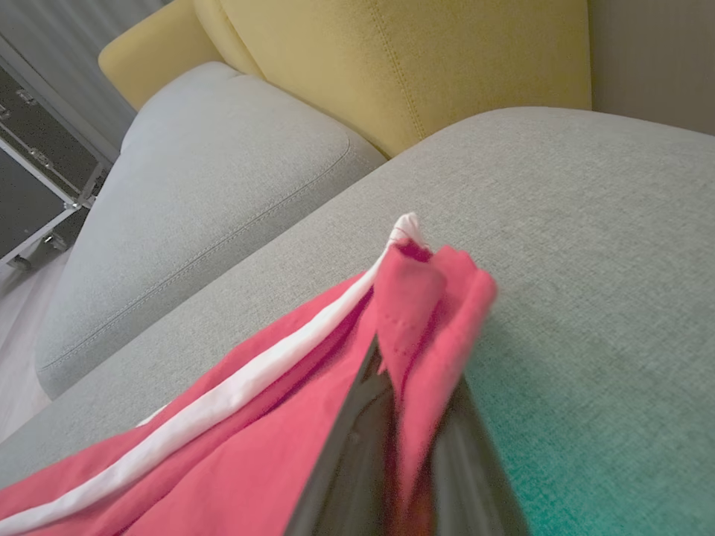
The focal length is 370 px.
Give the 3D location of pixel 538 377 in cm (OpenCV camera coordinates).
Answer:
(7.5, 4.5, 14.2)

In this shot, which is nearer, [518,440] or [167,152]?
[518,440]

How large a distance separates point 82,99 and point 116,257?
308.5cm

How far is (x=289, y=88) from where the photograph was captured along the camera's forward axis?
94.1 cm

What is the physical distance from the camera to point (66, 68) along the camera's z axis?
2.791 metres

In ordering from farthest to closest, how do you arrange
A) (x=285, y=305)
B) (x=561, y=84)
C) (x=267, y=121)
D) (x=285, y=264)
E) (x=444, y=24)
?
(x=267, y=121) > (x=561, y=84) > (x=444, y=24) > (x=285, y=264) > (x=285, y=305)

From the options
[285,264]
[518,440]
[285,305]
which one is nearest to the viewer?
[518,440]

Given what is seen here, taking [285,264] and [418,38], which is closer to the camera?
[285,264]

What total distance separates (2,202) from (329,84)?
7.536ft

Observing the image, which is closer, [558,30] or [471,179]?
[471,179]

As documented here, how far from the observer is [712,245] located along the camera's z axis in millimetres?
149

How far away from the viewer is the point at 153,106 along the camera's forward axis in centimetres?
174.4

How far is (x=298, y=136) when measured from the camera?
0.584 m

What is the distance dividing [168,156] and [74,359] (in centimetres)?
46.2

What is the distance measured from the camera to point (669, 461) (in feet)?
0.340

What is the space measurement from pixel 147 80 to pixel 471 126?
2.500 m

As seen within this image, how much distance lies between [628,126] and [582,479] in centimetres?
24.4

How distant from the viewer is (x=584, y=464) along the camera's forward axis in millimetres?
114

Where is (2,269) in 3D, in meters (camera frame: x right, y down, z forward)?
(-2.466, 0.013, 2.793)

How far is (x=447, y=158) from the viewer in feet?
1.031

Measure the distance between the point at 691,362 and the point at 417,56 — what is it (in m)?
0.408

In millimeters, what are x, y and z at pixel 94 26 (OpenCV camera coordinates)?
(-1763, -1624, 2741)

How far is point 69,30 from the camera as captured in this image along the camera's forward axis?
8.884 ft
